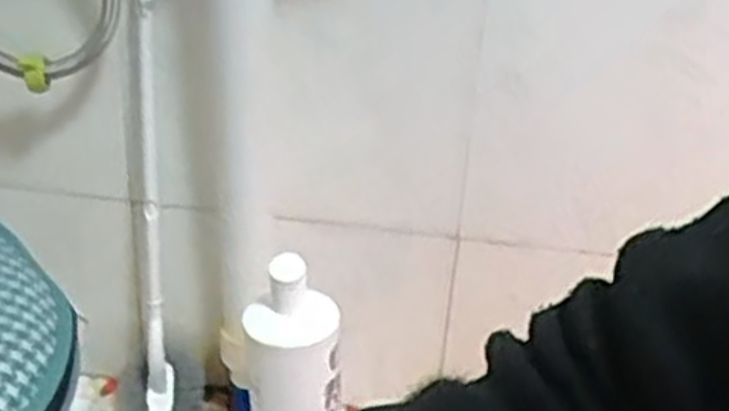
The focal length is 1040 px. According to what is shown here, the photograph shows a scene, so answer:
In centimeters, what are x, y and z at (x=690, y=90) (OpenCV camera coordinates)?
(27.0, -9.5, 87.6)

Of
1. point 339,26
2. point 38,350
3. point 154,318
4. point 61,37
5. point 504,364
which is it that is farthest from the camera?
point 61,37

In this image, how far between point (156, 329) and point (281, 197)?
0.602 feet

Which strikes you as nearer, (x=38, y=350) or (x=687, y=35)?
(x=38, y=350)

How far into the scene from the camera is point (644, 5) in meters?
0.86

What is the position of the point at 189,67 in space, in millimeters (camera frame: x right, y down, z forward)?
(-153, -120, 909)

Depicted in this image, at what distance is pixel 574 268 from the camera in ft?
3.11

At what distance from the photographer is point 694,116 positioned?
2.893 ft

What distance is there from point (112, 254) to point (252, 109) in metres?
0.24

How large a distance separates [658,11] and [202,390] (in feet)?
1.83

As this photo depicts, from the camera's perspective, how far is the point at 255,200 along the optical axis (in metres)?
0.92

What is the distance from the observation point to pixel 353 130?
0.91 m

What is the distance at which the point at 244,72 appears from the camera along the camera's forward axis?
33.90 inches

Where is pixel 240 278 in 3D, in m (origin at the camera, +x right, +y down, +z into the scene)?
(-0.111, 0.065, 0.929)

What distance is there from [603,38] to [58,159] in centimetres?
50.6

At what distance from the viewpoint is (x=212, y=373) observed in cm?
105.3

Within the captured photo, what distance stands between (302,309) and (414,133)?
0.20 m

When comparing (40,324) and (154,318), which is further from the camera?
(154,318)

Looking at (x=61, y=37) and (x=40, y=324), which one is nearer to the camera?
(x=40, y=324)

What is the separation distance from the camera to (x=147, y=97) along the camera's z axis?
0.88 metres

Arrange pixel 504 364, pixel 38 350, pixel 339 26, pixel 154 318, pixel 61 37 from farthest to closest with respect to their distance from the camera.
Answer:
1. pixel 61 37
2. pixel 154 318
3. pixel 339 26
4. pixel 38 350
5. pixel 504 364

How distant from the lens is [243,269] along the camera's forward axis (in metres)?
0.93

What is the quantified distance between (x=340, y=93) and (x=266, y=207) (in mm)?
120
